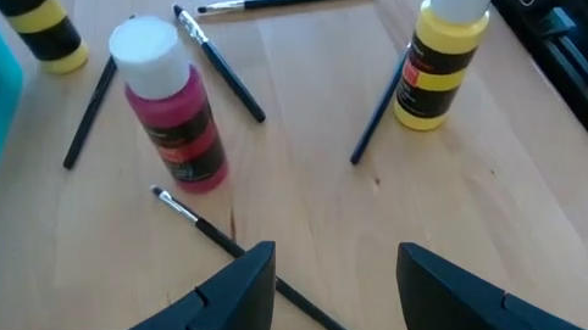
- Estimate the width of the white cap located at (x=144, y=45): is it above 1.3 centimetres?
- yes
- So the gripper opens to 2 centimetres. Is the tall pink bottle narrow enough for it?
- no
- the spot where the tall pink bottle located at (x=164, y=89) is: what camera-relative move (left/right, up/down, forward/back) gets the white cap located at (x=144, y=45) there?
- right 0.4 centimetres, down 1.4 centimetres, forward 1.0 centimetres
